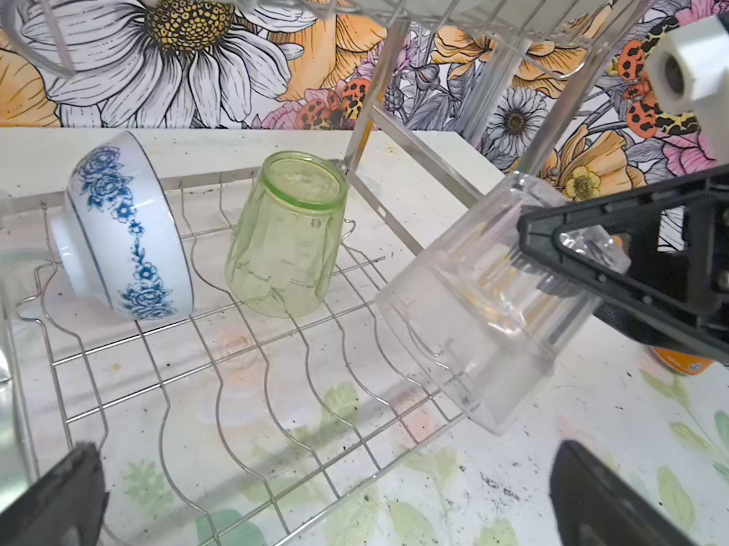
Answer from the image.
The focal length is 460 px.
[request] Suppose the arm on whichever side of the frame is closer handles the blue-and-white bowl at (114, 232). Is that the left-side arm?
[reply] yes
[request] If this photo were printed on thin paper and viewed from the printed side, on which side would the blue-and-white bowl at (114, 232) be: left or right?
[reply] left
